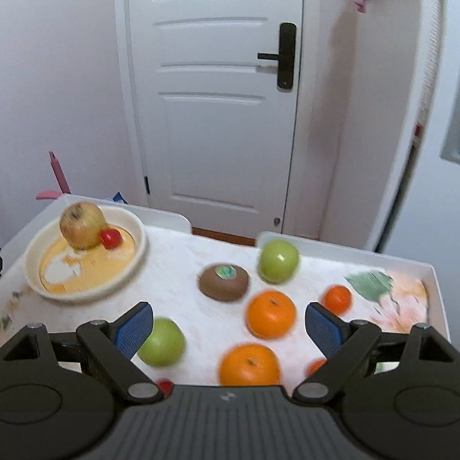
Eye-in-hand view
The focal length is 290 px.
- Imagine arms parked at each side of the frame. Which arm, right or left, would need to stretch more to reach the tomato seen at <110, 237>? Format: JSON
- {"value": "right"}
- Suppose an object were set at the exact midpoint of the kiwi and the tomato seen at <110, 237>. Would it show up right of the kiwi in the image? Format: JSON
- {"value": "no"}
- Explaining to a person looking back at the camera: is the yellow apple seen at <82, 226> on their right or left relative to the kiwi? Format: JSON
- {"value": "right"}
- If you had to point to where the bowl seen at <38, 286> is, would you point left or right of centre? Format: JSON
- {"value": "left"}
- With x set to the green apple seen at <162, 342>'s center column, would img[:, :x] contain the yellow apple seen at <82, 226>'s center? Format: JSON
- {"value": "yes"}
